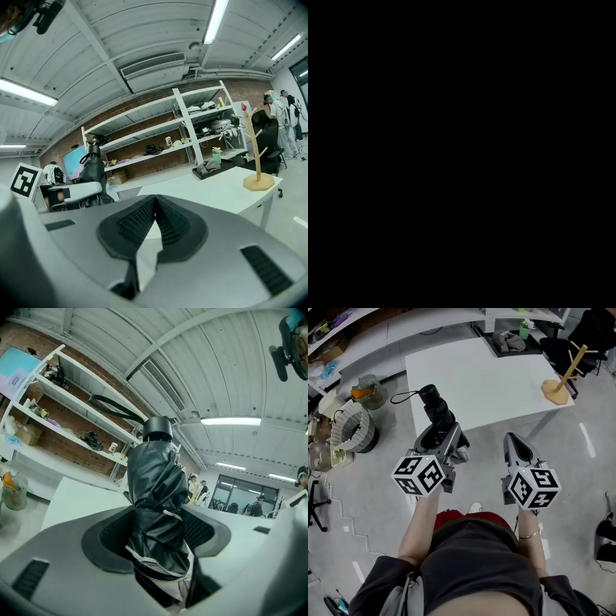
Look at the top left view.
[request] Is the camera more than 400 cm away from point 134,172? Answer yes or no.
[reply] no
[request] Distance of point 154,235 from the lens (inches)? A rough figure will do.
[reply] ~10 in
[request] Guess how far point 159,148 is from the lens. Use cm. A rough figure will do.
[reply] ~145 cm
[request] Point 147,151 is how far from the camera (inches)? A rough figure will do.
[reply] ~58 in
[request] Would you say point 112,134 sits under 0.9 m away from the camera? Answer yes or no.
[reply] no
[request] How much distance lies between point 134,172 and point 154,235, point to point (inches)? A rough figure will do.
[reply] ~79 in
